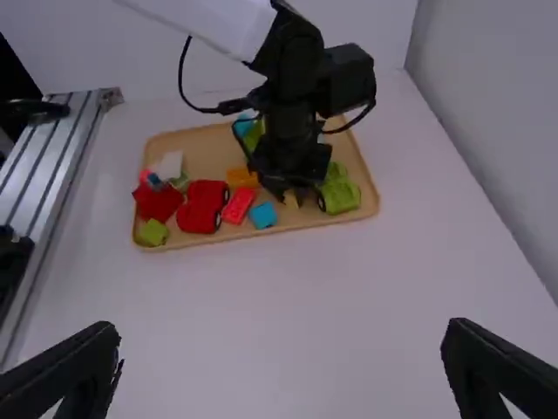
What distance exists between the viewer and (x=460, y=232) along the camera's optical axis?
0.49 m

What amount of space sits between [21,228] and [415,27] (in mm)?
818

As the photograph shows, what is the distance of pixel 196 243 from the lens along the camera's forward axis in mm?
499

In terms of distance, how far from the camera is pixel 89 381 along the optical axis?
0.08 metres

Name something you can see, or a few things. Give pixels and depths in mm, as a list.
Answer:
- red toy car (203, 207): 511 mm
- white block (170, 167): 561 mm

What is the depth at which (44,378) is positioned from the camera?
6.6 cm

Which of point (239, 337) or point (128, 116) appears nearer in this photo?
point (239, 337)

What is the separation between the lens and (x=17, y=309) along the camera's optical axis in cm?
43.1

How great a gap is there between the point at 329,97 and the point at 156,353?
1.179 feet

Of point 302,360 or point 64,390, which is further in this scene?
point 302,360

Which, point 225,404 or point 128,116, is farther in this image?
point 128,116

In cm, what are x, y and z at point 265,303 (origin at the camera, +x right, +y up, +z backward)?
(-1.9, -11.6, -44.1)

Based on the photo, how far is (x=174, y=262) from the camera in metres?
0.49

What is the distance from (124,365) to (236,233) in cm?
21.9

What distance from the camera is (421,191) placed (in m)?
0.54

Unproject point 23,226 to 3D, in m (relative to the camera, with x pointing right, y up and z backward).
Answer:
(-0.380, -0.019, -0.502)

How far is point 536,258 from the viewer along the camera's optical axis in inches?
18.36

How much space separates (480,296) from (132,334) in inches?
17.41
